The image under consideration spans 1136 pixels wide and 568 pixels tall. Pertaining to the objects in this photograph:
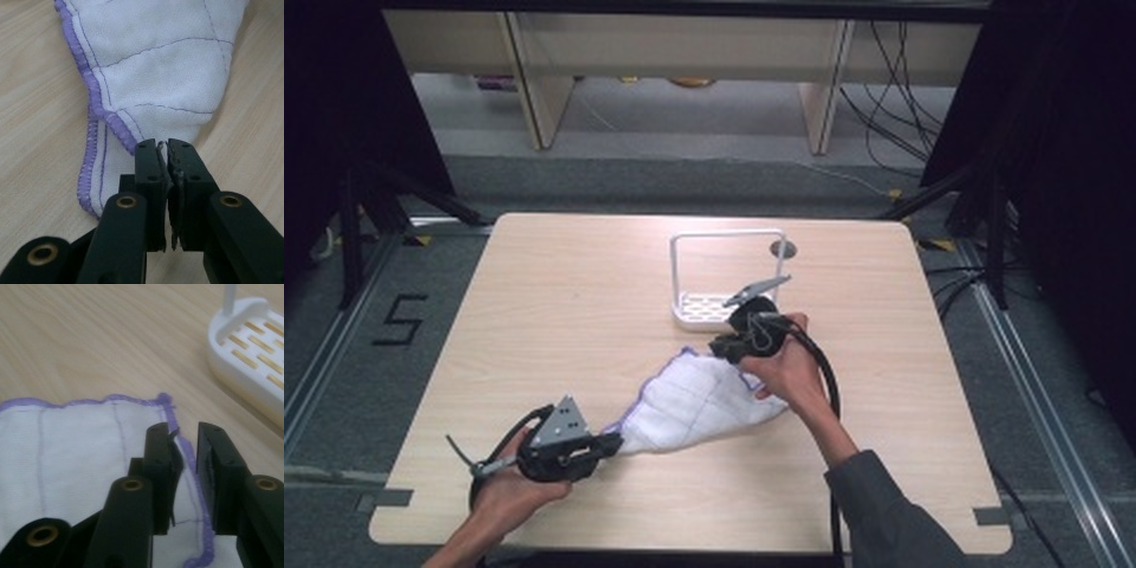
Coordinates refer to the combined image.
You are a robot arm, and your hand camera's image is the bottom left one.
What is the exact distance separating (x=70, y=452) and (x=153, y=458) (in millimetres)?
85

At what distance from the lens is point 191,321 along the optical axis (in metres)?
0.218

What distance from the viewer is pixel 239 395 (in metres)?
0.180

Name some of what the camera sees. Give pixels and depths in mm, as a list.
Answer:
- cloth [57,456]: 151 mm

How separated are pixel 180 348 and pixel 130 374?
0.046m

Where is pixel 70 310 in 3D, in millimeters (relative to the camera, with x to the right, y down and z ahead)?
(-67, -109, 247)

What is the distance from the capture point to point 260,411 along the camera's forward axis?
0.170m

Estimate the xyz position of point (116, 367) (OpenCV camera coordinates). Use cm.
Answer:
(-2.0, -4.8, 21.1)

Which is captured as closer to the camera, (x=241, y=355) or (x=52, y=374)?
(x=241, y=355)

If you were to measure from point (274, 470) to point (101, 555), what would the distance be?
14.2 centimetres

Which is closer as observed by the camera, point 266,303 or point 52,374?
point 266,303

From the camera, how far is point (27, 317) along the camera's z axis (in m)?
0.253

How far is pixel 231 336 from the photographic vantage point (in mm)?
189

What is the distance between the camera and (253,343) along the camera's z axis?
0.184 metres

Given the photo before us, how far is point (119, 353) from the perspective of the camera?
0.710 feet

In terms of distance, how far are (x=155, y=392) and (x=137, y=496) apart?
0.138 metres

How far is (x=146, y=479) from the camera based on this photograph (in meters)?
0.073

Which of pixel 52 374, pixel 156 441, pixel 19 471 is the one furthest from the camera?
pixel 52 374
